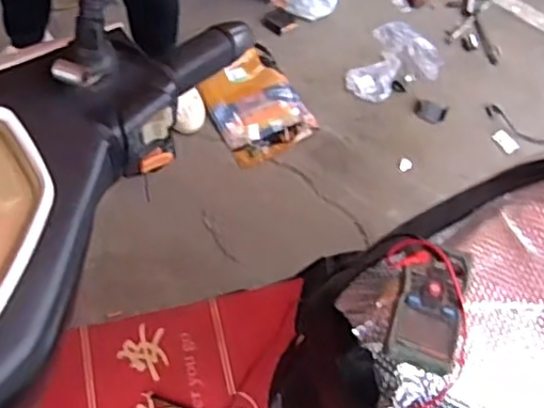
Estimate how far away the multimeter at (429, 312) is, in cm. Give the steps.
Endpoints: (429, 248), (416, 368)
Actual size ≈ 10.8 cm
Size in pixels = √((429 - 416)² + (368 - 248)²) = 121 px
Focal length ≈ 660 px
Depth = focal length · actual size / size in pixels = 660 · 10.8 / 121 = 58.9 cm
